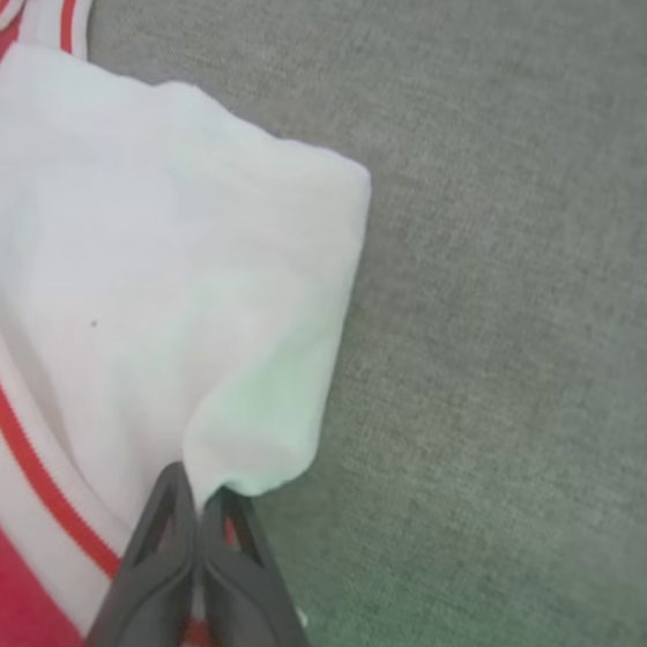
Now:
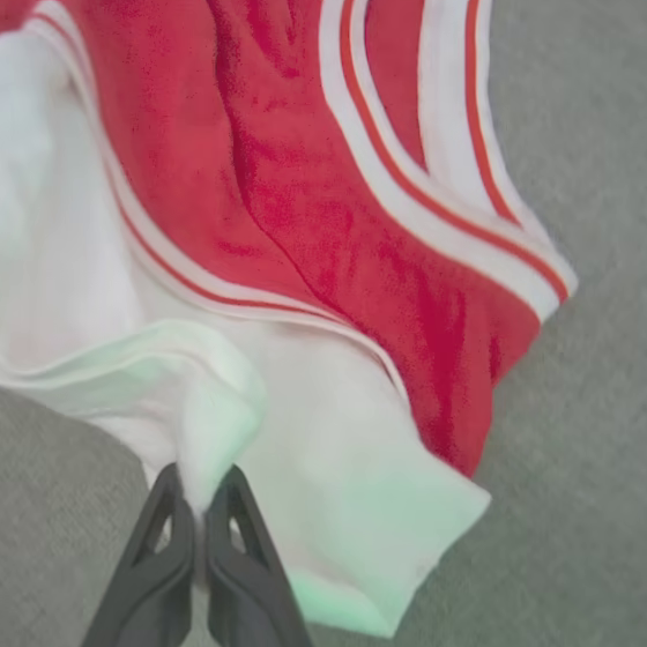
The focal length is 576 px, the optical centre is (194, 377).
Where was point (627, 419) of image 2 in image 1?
[446, 474]
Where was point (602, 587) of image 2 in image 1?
out of view
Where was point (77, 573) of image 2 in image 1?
out of view
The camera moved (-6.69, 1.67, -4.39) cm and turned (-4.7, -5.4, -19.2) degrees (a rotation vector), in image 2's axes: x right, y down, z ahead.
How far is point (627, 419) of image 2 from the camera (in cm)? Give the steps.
Match in image 1: (446, 474)
Lens distortion: small
With the camera's turn undone = (446, 474) rotated by (4.7, 5.4, 19.2) degrees = (468, 518)
Shift in x = 468 - 627 = -159 px
Pixels from centre = 468 - 194 = 274 px
Depth = (focal length · move right - pixels from centre · move ahead) / shift = (576 · (-6.69) - 274 · (-4.39)) / (-159) = (-3853.44 - (-1202.86)) / (-159) = -2650.58 / (-159) = 16.7 cm
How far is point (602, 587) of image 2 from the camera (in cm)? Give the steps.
Match in image 1: out of view, so can't triangulate
Estimated depth ≈ 15.1 cm
